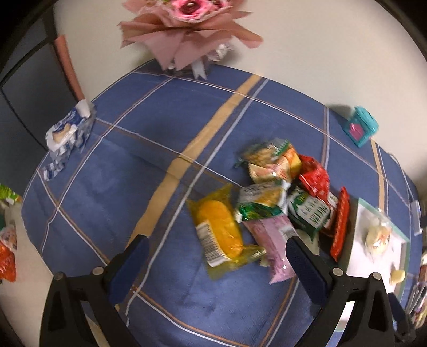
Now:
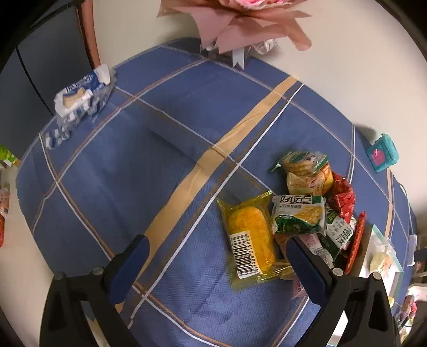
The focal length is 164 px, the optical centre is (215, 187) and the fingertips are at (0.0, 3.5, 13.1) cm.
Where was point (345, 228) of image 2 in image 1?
[319, 206]
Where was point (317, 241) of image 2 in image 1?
[287, 223]
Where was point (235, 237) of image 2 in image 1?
[199, 229]
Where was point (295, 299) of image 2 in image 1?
[278, 285]
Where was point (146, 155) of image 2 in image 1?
[126, 173]
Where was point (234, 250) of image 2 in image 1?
[201, 240]
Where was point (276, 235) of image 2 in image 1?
[244, 223]
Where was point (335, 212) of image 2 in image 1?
[306, 192]
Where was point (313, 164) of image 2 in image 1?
[272, 151]
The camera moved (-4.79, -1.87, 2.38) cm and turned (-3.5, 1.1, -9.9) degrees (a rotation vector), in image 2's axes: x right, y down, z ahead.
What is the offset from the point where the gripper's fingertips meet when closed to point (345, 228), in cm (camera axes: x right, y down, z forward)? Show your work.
In image 1: (319, 206)
Lens distortion: too large to triangulate
Estimated depth ≈ 16.8 cm
Right of the camera ≈ 17.8 cm
Down from the camera ≈ 5.6 cm
From the fingertips = (right, down, depth) − fingertips = (17.8, 5.6, 16.8) − (0.0, 3.5, 13.1) = (17.8, 2.1, 3.7) cm
Is that point where the fingertips would close? no
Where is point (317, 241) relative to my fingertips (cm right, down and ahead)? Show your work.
In image 1: (287, 223)
Lens distortion: too large to triangulate
Estimated depth ≈ 16.2 cm
Right of the camera ≈ 12.3 cm
Down from the camera ≈ 6.5 cm
From the fingertips = (right, down, depth) − fingertips = (12.3, 6.5, 16.2) − (0.0, 3.5, 13.1) = (12.3, 3.0, 3.1) cm
Is that point where the fingertips would close? no
